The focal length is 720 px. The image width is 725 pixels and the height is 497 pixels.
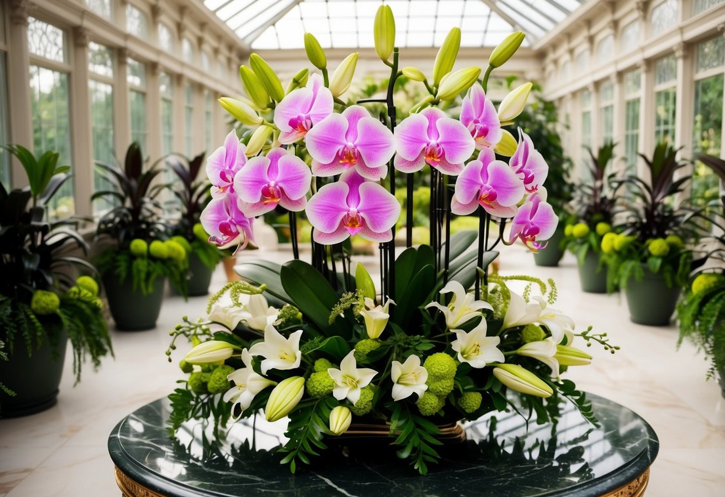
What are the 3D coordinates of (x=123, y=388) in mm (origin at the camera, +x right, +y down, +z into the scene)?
(-1302, 765, 3901)

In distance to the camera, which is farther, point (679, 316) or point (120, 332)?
point (120, 332)

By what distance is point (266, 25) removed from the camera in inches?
555

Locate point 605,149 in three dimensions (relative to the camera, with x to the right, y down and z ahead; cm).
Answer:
(236, -96, 691)

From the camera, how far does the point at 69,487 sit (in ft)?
8.63

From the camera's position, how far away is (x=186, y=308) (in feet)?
20.5

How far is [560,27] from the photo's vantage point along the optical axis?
1146 cm

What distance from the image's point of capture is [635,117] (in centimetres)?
918

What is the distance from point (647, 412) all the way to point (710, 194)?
11.7ft

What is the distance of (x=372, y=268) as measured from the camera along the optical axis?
8.05 meters

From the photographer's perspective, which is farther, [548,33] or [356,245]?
[548,33]

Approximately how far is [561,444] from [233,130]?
2.80 feet

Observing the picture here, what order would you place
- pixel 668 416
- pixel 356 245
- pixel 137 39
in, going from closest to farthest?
1. pixel 668 416
2. pixel 137 39
3. pixel 356 245

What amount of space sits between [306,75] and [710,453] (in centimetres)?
252

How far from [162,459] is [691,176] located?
4.73 m

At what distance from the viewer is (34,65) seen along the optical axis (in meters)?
5.50

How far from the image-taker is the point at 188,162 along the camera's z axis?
21.1 feet

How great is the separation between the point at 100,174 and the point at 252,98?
17.3ft

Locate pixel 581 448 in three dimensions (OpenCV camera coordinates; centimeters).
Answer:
(42, 38, 135)

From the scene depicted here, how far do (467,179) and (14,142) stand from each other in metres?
4.63

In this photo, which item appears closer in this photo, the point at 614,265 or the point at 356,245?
the point at 614,265

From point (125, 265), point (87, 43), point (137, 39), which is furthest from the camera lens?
point (137, 39)

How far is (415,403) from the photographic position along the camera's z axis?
1.25 metres
